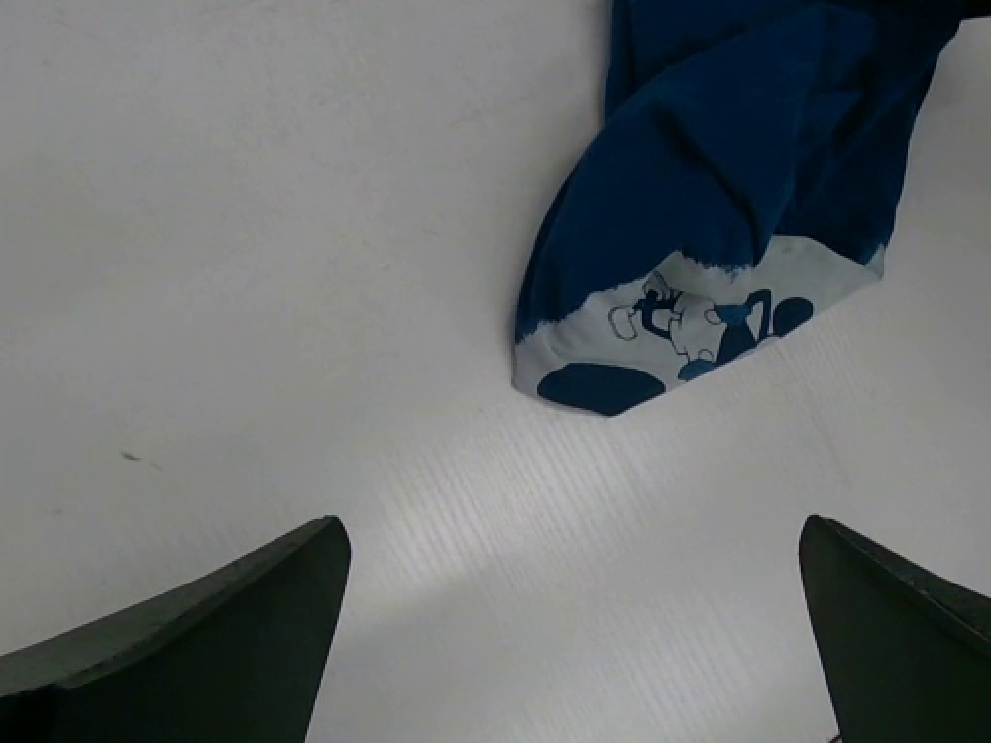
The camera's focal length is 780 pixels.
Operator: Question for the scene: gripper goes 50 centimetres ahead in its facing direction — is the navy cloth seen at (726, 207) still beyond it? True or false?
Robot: false
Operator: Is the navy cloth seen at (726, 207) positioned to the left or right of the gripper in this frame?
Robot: I'd say right.
